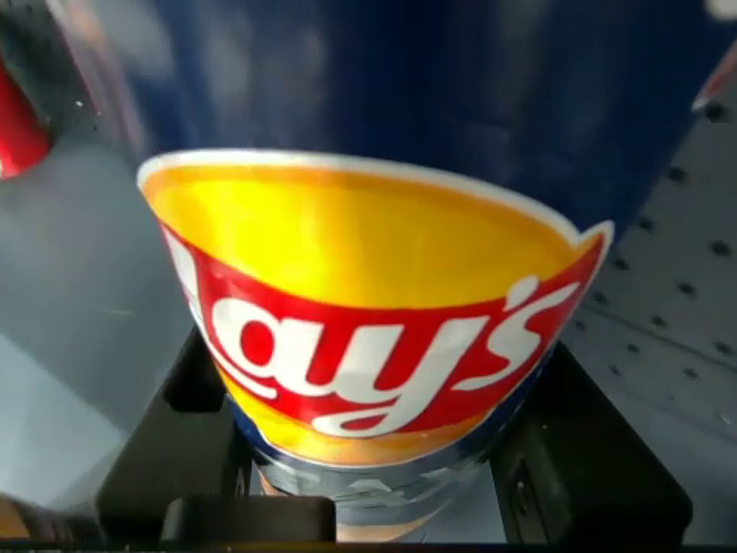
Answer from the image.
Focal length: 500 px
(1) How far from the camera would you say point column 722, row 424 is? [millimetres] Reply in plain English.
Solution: Measured from the camera, point column 722, row 424 is 243 millimetres away.
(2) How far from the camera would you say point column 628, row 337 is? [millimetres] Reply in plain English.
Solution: Measured from the camera, point column 628, row 337 is 238 millimetres away.
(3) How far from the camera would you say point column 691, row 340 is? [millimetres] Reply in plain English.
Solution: Measured from the camera, point column 691, row 340 is 218 millimetres away.
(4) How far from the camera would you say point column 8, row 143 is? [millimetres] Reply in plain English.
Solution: Measured from the camera, point column 8, row 143 is 361 millimetres away.
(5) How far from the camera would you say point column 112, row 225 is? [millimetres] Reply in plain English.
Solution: Measured from the camera, point column 112, row 225 is 361 millimetres away.
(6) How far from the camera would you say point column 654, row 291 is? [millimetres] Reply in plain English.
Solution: Measured from the camera, point column 654, row 291 is 211 millimetres away.
